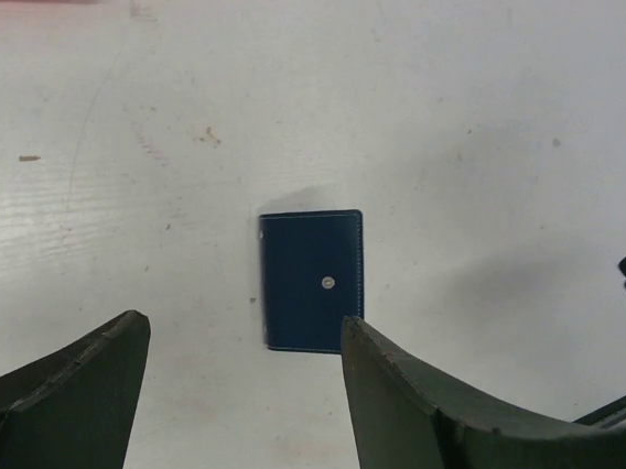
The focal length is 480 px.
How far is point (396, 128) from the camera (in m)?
0.432
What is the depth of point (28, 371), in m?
0.094
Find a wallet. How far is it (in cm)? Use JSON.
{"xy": [311, 241], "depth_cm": 35.6}
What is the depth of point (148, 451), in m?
0.344
